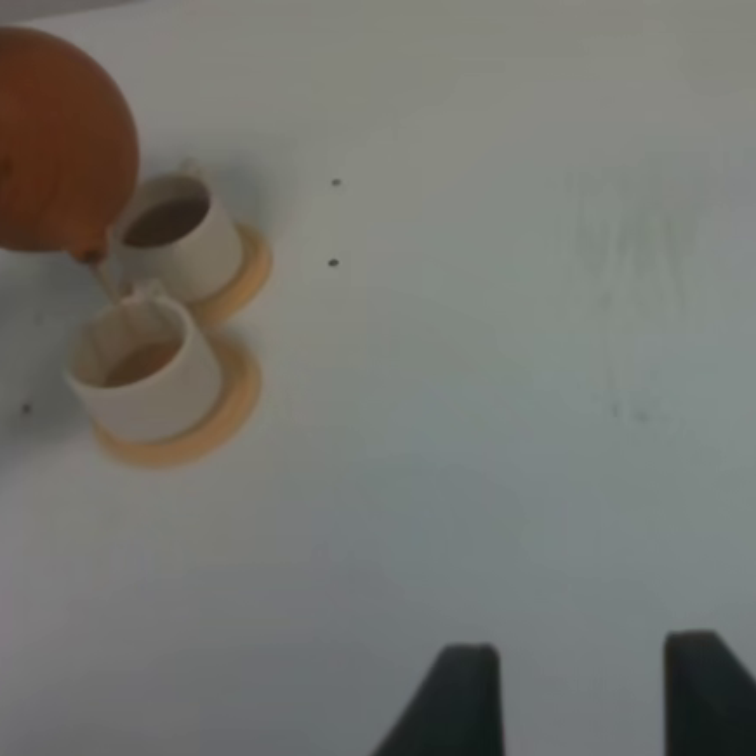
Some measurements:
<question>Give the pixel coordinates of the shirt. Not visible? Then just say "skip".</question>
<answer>skip</answer>
<question>In which lateral direction, left or right, does the teapot at (46, 139) sit relative to the gripper? Tell me briefly. Not visible? Then just say "skip".</question>
<answer>Should be left.</answer>
